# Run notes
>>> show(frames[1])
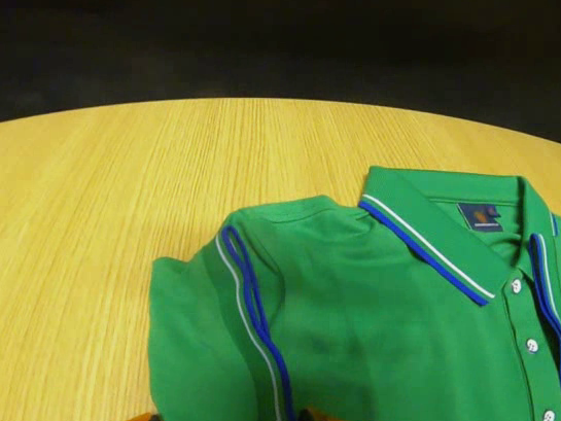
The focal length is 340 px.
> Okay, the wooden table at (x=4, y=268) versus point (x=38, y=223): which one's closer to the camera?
wooden table at (x=4, y=268)
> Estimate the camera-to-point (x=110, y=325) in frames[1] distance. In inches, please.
5
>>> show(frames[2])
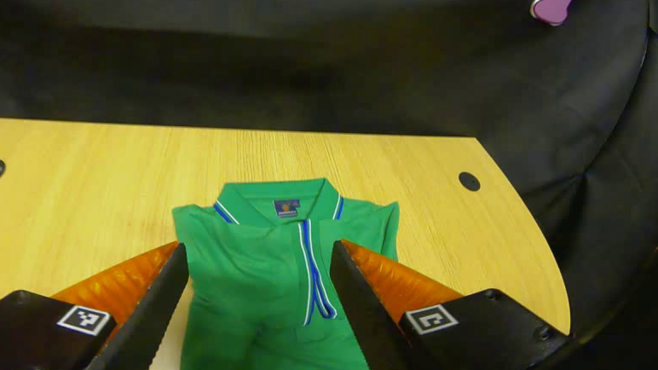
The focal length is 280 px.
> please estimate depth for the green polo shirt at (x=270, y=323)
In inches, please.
9
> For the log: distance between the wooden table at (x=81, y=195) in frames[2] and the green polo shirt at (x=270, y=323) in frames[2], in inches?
11
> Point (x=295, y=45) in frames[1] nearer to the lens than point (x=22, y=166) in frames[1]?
No
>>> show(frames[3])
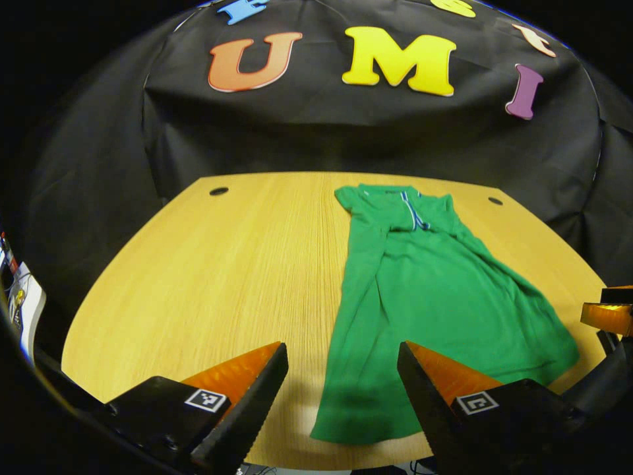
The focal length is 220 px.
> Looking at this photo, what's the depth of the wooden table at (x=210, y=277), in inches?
11
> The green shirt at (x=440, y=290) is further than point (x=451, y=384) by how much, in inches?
7
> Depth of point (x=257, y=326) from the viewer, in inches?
9
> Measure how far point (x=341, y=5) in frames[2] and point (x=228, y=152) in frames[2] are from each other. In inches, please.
10
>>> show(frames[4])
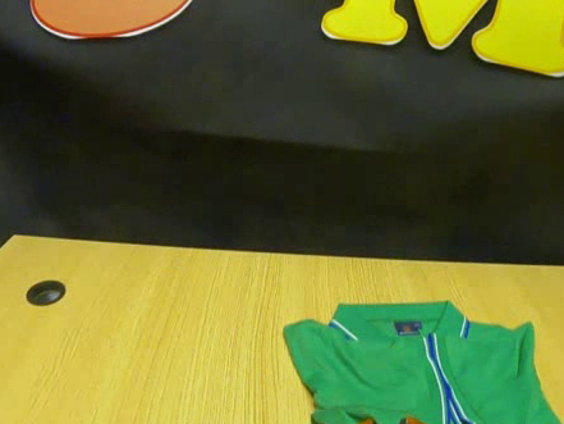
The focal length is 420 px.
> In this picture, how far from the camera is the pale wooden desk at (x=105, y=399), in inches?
13
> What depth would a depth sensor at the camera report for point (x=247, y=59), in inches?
18
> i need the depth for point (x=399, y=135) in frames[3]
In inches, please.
20
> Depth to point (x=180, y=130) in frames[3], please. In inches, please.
19
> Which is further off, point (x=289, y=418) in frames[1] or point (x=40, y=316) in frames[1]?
point (x=40, y=316) in frames[1]
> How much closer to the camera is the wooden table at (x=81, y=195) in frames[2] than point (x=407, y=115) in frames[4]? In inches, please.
10
